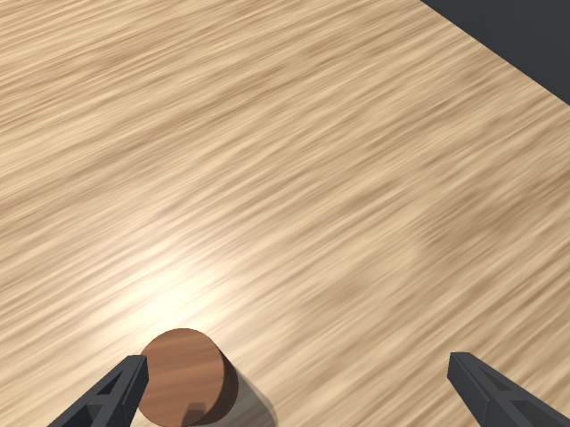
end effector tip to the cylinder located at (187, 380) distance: 5 cm
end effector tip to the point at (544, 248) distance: 19 cm
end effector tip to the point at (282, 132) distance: 19 cm
